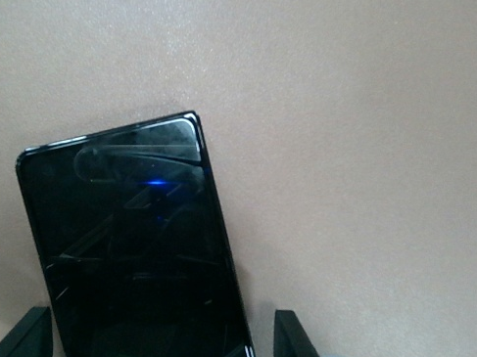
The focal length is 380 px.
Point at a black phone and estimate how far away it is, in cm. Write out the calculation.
Position in the image: (122, 203)
Edges: (51, 303), (231, 261)
Apparent size = √((231 - 51)² + (303 - 261)²) = 185 px
Physical size ≈ 7.1 cm
Depth = focal length × physical size / apparent size = 380 × 7.1 / 185 = 14.6 cm
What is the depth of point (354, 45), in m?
0.158
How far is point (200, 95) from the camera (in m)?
0.154
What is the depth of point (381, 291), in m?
0.168
